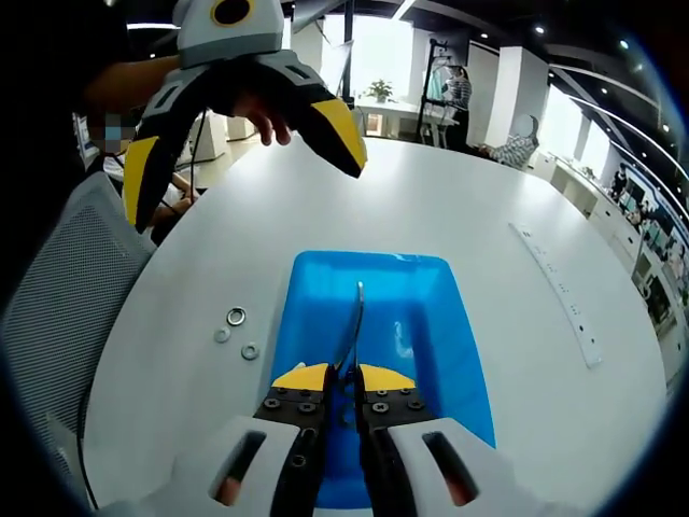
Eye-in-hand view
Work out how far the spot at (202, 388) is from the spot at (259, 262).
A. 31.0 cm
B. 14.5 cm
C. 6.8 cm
B. 14.5 cm

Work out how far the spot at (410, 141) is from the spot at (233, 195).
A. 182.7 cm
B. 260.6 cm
B. 260.6 cm

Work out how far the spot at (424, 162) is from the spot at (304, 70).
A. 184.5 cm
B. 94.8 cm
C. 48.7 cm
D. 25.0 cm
C. 48.7 cm

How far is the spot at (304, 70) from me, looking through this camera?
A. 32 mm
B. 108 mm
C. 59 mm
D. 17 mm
B. 108 mm

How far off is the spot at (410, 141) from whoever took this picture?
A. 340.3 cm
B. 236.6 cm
B. 236.6 cm

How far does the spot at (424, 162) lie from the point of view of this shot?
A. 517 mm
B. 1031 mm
A. 517 mm

